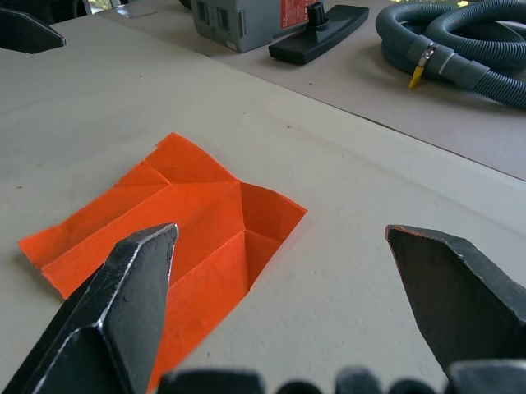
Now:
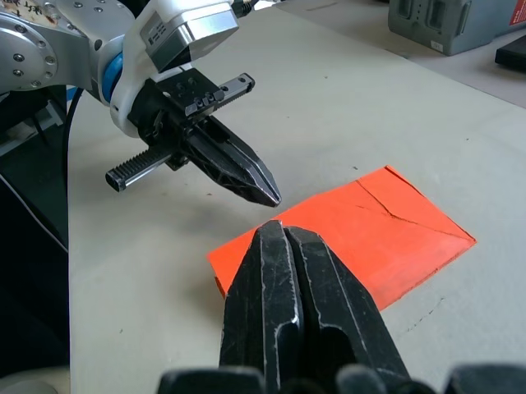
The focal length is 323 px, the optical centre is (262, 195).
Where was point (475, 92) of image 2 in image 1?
[254, 79]
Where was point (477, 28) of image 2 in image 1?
[256, 30]
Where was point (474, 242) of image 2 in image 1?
[231, 182]
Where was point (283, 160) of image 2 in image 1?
[94, 149]
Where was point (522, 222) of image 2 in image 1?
[265, 163]
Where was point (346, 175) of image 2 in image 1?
[145, 152]
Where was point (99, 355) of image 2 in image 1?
out of view
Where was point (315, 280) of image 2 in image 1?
on the gripper
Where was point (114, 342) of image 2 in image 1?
out of view
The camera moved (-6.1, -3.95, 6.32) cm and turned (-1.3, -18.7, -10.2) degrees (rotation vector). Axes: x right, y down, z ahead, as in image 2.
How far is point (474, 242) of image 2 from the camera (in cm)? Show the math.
In image 1: (231, 182)
Lens distortion: small
With the camera's turn undone = (231, 182) rotated by (1.3, 18.7, 10.2) degrees = (341, 178)
Parallax in x = 341 - 474 = -133 px
Pixels from centre = 341 - 262 = 79 px
Depth = (focal length * move right - pixels from centre * move ahead) / parallax = (323 * (-6.1) - 79 * 6.32) / (-133) = (-1970.3 - 499.28) / (-133) = -2469.58 / (-133) = 18.6 cm
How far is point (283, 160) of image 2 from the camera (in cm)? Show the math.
In image 1: (94, 149)
Lens distortion: small
With the camera's turn undone = (94, 149) rotated by (1.3, 18.7, 10.2) degrees = (221, 129)
Parallax in x = 221 - 283 = -62 px
Pixels from centre = 221 - 262 = -41 px
Depth = (focal length * move right - pixels from centre * move ahead) / parallax = (323 * (-6.1) - (-41) * 6.32) / (-62) = (-1970.3 - (-259.12)) / (-62) = -1711.18 / (-62) = 27.6 cm
